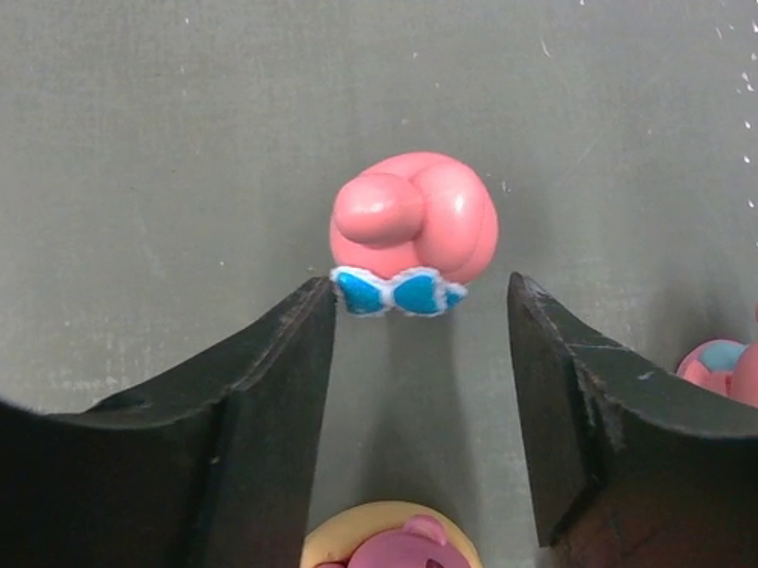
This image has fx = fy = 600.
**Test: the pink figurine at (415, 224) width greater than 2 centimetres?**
yes

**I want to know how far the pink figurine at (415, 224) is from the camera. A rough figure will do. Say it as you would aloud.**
thirteen centimetres

